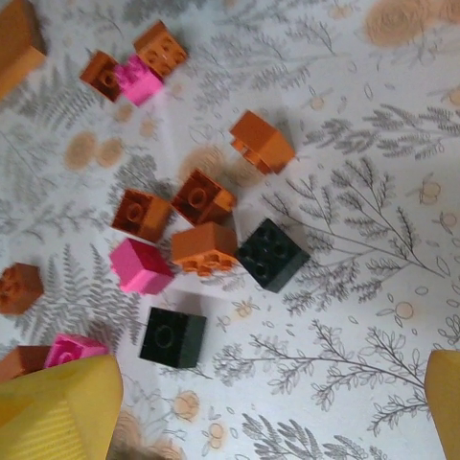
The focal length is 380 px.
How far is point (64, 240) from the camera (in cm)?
32.4
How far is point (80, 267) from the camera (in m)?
0.307
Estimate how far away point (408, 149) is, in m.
0.223
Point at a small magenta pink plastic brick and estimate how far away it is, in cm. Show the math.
Location: (137, 263)
Edges: (123, 241), (154, 293)
Span in pixels = sqrt((154 - 123)**2 + (293 - 241)**2) = 61 px
Physical span ~ 4.1 cm
Depth = focal length * physical span / span in pixels = 380 * 4.1 / 61 = 25.5 cm
